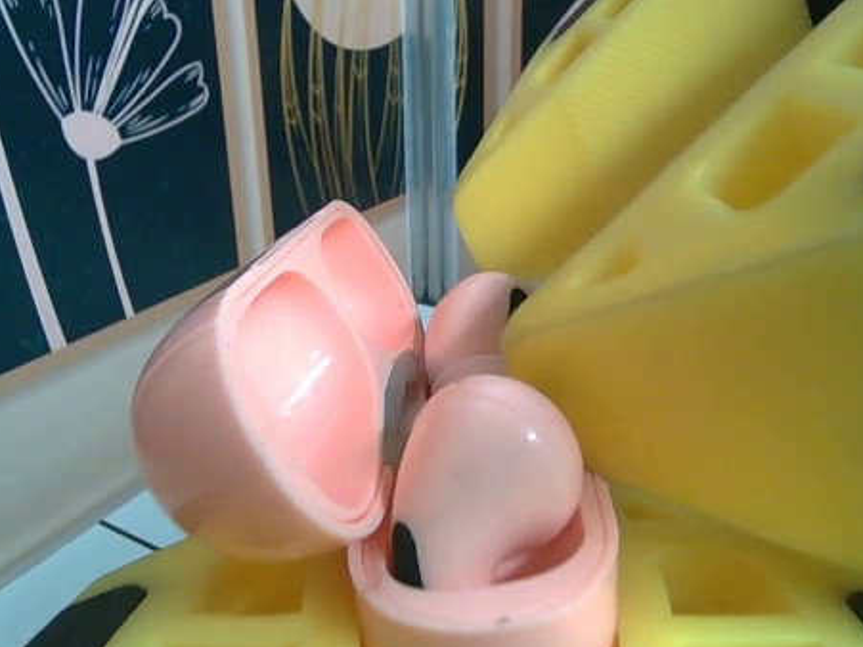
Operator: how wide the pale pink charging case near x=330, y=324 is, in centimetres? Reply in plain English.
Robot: The width across the pale pink charging case near x=330, y=324 works out to 2.2 centimetres.
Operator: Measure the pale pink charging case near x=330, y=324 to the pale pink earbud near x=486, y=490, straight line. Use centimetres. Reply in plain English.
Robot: The real-world distance between the pale pink charging case near x=330, y=324 and the pale pink earbud near x=486, y=490 is approximately 2.6 centimetres.
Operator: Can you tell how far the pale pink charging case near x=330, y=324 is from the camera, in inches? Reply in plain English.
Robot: The estimated depth of the pale pink charging case near x=330, y=324 from the camera is 3.0 inches.
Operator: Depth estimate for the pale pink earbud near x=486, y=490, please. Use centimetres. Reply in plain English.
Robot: The camera sees the pale pink earbud near x=486, y=490 at a depth of 5.7 centimetres.
